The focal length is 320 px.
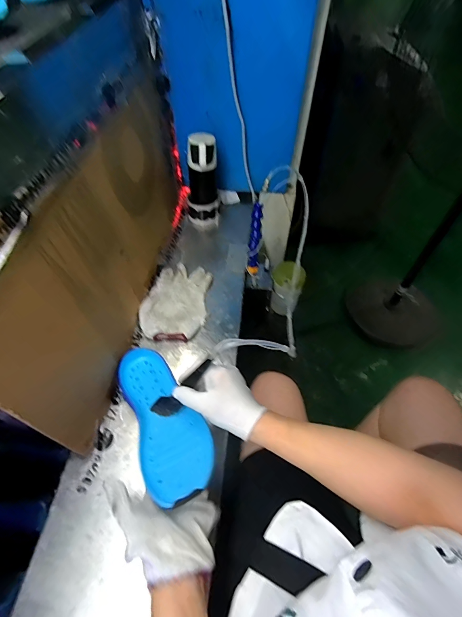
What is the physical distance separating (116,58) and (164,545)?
69.3 cm

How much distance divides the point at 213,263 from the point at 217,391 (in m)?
0.418

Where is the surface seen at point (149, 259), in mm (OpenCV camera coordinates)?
(-179, -107, 708)

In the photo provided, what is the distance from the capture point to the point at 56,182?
0.389 meters

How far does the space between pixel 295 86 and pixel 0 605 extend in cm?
100.5

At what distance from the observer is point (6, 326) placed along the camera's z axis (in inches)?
12.62

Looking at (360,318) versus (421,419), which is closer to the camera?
(421,419)

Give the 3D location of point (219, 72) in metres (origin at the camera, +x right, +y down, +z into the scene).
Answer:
(-0.022, -0.474, 0.649)

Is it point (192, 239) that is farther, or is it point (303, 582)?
point (192, 239)

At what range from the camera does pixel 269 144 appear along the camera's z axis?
76.9 centimetres

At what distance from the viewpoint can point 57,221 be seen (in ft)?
1.307

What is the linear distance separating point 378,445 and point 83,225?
1.555 feet

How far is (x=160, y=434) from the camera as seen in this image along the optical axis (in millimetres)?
485

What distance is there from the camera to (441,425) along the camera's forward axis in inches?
21.96

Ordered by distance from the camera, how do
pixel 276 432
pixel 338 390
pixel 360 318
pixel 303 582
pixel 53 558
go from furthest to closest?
pixel 360 318
pixel 338 390
pixel 53 558
pixel 276 432
pixel 303 582

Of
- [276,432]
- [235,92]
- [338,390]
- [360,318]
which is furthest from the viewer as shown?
[360,318]

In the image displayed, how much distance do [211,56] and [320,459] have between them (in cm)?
72.9

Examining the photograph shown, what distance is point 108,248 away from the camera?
0.530 metres

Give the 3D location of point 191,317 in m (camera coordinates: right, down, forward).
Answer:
(-0.082, 0.018, 0.674)

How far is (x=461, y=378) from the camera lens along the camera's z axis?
1352 millimetres

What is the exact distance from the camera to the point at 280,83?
650 millimetres

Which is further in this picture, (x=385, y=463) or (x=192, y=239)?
(x=192, y=239)

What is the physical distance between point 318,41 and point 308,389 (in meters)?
1.100
